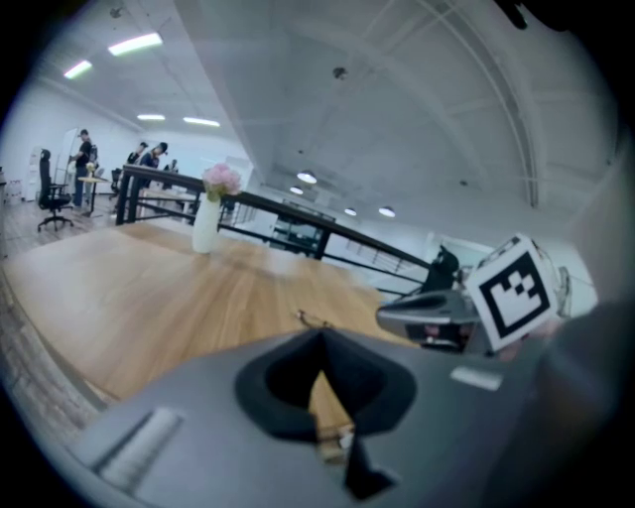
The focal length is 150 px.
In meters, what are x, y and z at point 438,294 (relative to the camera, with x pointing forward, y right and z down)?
(0.164, 0.158, 0.054)

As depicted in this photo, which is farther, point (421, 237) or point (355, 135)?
point (421, 237)

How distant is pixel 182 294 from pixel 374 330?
1.477ft

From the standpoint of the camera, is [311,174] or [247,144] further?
[311,174]

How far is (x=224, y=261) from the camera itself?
44.2cm

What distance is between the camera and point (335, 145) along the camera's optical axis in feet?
11.582

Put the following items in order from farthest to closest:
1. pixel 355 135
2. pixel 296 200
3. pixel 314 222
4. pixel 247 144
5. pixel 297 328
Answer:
pixel 296 200 → pixel 355 135 → pixel 247 144 → pixel 314 222 → pixel 297 328

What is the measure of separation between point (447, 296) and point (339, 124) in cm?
397.7

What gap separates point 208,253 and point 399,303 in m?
0.561

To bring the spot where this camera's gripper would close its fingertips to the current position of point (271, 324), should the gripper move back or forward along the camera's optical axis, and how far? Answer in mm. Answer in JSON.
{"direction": "forward", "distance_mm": 153}

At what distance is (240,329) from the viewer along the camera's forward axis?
0.221 metres

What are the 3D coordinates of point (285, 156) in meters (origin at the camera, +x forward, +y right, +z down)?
(4.490, -1.142, -3.320)

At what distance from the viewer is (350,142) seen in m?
3.267

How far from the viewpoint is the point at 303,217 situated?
0.906 meters

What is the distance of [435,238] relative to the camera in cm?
473.5

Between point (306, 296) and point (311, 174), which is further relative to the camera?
point (311, 174)

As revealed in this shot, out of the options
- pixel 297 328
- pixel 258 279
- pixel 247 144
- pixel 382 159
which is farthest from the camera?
pixel 382 159

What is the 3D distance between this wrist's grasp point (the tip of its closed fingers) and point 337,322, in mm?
261

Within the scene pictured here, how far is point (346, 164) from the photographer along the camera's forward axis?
13.946ft

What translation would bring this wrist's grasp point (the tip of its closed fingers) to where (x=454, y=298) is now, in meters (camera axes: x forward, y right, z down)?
(0.026, 0.151, -0.001)

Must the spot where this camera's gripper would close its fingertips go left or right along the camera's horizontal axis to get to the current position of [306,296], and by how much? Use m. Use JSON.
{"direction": "left", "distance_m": 0.045}

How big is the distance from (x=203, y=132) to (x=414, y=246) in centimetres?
809.9

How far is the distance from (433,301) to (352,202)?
7.177 meters

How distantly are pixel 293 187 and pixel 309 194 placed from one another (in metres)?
0.889

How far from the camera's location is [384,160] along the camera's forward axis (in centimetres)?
354.0

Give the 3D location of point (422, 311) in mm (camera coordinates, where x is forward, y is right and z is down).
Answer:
(143, 116, 65)

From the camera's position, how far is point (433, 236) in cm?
478.7
